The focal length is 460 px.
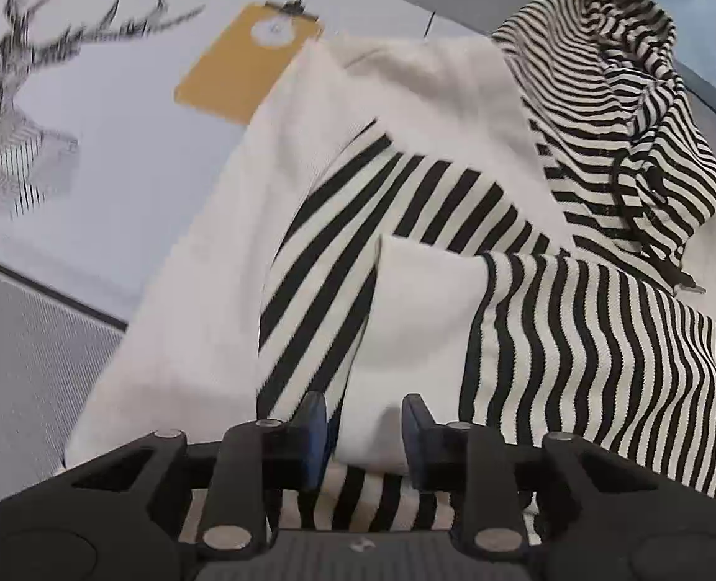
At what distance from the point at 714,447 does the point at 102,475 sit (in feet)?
1.10

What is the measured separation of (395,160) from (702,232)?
0.908 ft

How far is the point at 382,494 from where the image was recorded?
0.17 metres

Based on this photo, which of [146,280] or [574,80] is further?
[574,80]

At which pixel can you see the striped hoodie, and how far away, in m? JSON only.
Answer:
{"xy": [441, 224], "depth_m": 0.224}

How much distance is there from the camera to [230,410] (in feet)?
0.56

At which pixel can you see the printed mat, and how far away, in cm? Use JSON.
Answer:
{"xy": [87, 82], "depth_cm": 22.2}

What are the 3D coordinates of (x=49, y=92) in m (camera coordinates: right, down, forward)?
(-0.186, -0.119, 0.213)

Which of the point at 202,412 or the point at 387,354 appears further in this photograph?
the point at 387,354

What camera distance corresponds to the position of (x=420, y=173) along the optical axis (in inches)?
9.30

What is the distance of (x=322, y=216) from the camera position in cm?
21.7

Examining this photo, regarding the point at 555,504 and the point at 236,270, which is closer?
the point at 555,504

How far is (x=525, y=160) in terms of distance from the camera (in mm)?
272

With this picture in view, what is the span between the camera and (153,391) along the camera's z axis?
16.1 cm

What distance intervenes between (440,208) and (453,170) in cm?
2.5

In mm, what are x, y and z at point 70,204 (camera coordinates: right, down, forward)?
(-142, -42, 193)

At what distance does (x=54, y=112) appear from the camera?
0.21m

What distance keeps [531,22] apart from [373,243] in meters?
0.28

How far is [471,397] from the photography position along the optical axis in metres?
0.20
